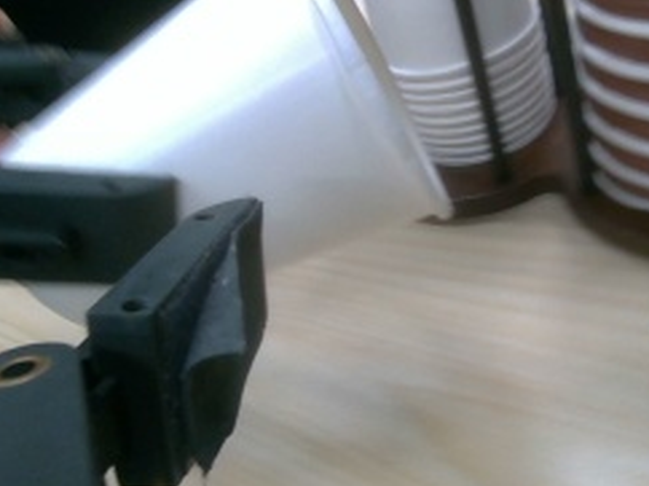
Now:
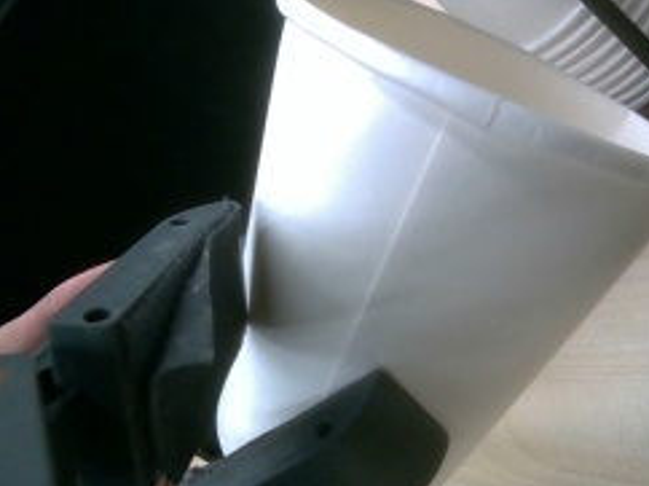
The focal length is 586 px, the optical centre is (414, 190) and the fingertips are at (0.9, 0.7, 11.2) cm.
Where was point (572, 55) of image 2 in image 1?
[435, 97]
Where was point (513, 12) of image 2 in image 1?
[414, 39]
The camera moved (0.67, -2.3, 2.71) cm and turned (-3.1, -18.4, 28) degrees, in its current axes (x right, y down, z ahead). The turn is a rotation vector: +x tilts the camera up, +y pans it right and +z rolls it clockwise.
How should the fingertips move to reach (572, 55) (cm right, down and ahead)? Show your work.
Same point in image 1: (435, 97)
Lens distortion: small
Without the rotation = (435, 97) rotated by (3.1, 18.4, -28) degrees = (567, 13)
Shift in y = 13 - 55 = -42 px
Pixels from centre = 13 - 190 = -177 px
Depth = (focal length * move down - pixels from centre * move ahead) / shift = (586 * (-2.3) - (-177) * 2.71) / (-42) = (-1347.8 - (-479.67)) / (-42) = -868.13 / (-42) = 20.7 cm
Right of the camera = (x - centre x) * depth / focal length = (572 - 414) * 20.7 / 586 = 5.6 cm
Down from the camera = (y - centre y) * depth / focal length = (55 - 190) * 20.7 / 586 = -4.8 cm
Offset = (right, down, depth) - fingertips = (5.6, -4.8, 20.7) - (0.9, 0.7, 11.2) = (4.7, -5.5, 9.5) cm
Between the fingers? no
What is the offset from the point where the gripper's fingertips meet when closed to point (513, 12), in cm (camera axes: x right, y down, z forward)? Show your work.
Same point in image 1: (414, 39)
Lens distortion: small
Without the rotation = (414, 39) rotated by (3.1, 18.4, -28) degrees = (518, -28)
Shift in y = -28 - 12 = -40 px
Pixels from centre = -28 - 190 = -218 px
Depth = (focal length * move down - pixels from centre * move ahead) / shift = (586 * (-2.3) - (-218) * 2.71) / (-40) = (-1347.8 - (-590.78)) / (-40) = -757.02 / (-40) = 18.9 cm
Right of the camera = (x - centre x) * depth / focal length = (513 - 414) * 18.9 / 586 = 3.2 cm
Down from the camera = (y - centre y) * depth / focal length = (12 - 190) * 18.9 / 586 = -5.7 cm
Offset = (right, down, depth) - fingertips = (3.2, -5.7, 18.9) - (0.9, 0.7, 11.2) = (2.3, -6.4, 7.7) cm
Between the fingers? no
